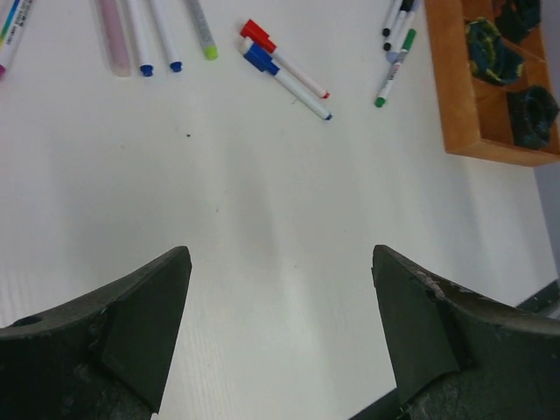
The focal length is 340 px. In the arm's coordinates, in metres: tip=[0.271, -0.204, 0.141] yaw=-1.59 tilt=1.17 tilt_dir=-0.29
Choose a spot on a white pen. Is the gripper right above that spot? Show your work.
White pen: at (136, 15)
Spot straight below the gripper: (190, 267)
Gap right in the image ~ -0.056 m
Gap up in the image ~ 0.186 m
Image right, in the arm's axes = (cos(yaw), sin(yaw)) = (cos(-1.59), sin(-1.59)) = (-0.019, -1.000)
Image up, in the arm's axes = (-sin(yaw), cos(yaw)) = (1.000, -0.019)
Move = gap right * image right + gap up * image up = -0.056 * (-0.019, -1.000) + 0.186 * (1.000, -0.019) = (0.187, 0.052) m
Goal = tip + move = (0.271, -0.204) + (0.187, 0.052) = (0.458, -0.152) m
Distance to move = sqrt(0.187**2 + 0.052**2) = 0.194 m
Lined up (within 0.02 m)? 0.194 >= 0.02, so no
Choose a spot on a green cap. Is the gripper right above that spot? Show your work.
Green cap: at (211, 52)
Spot straight below the gripper: (190, 267)
Gap right in the image ~ 0.005 m
Gap up in the image ~ 0.177 m
Image right, in the arm's axes = (cos(yaw), sin(yaw)) = (cos(-1.59), sin(-1.59)) = (-0.019, -1.000)
Image up, in the arm's axes = (-sin(yaw), cos(yaw)) = (1.000, -0.019)
Move = gap right * image right + gap up * image up = 0.005 * (-0.019, -1.000) + 0.177 * (1.000, -0.019) = (0.177, -0.008) m
Goal = tip + move = (0.271, -0.204) + (0.177, -0.008) = (0.448, -0.212) m
Distance to move = sqrt(0.177**2 + (-0.008)**2) = 0.177 m
Lined up (within 0.02 m)? 0.177 >= 0.02, so no
